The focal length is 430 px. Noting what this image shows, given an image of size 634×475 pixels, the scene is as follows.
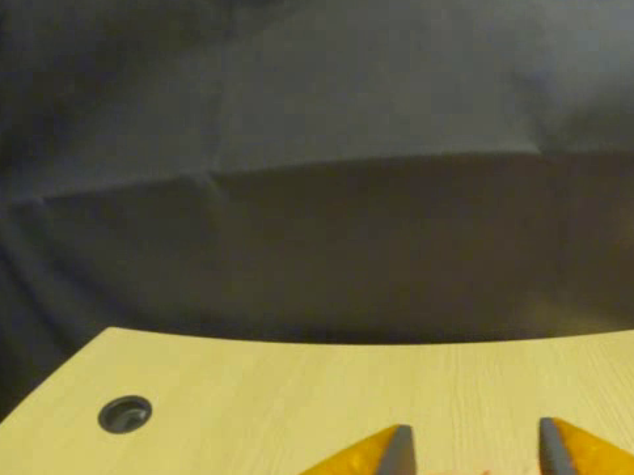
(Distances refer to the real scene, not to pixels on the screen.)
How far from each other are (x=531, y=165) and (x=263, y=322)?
31.1cm

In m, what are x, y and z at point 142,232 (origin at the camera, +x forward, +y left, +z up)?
(0.460, 0.208, 0.007)

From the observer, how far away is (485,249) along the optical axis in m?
0.328

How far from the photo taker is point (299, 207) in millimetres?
378

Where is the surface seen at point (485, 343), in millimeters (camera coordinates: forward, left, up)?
(321, -137, -103)

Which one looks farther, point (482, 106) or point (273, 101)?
point (273, 101)

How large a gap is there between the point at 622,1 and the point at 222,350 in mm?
506

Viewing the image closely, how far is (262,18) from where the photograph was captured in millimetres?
360

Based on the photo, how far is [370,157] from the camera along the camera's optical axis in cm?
34.2

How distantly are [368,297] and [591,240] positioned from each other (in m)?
0.208

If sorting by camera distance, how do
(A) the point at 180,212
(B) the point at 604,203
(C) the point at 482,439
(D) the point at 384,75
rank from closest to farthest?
1. (C) the point at 482,439
2. (B) the point at 604,203
3. (D) the point at 384,75
4. (A) the point at 180,212

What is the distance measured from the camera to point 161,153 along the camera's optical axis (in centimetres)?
42.5

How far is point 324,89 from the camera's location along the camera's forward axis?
1.155 feet

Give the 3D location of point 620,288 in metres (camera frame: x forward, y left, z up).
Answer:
(0.296, -0.263, -0.054)

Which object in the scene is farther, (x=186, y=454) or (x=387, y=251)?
(x=387, y=251)

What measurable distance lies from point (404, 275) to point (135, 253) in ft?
1.049

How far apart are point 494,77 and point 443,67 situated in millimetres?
45

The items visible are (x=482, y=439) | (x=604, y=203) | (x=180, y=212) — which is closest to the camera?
(x=482, y=439)

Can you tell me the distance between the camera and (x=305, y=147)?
363 millimetres

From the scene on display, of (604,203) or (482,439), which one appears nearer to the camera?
(482,439)

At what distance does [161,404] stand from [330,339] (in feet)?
0.604

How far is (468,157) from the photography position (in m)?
0.313

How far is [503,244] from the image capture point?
32.1 cm
